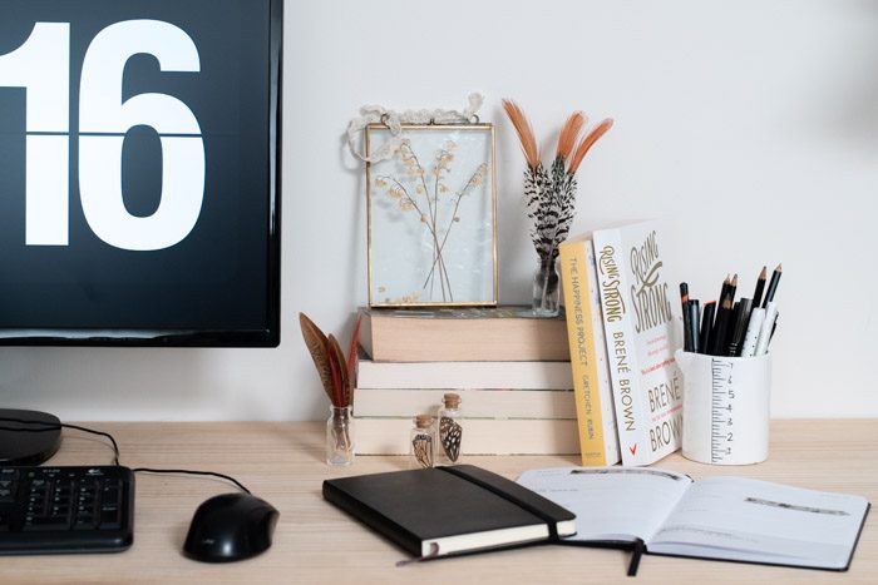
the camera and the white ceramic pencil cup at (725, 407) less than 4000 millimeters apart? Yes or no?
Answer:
yes
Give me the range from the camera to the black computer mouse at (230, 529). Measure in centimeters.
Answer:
127 centimeters
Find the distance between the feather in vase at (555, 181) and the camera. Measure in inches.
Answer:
63 inches
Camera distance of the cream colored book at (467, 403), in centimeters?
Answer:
154 centimeters
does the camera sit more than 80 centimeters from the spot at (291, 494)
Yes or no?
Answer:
yes
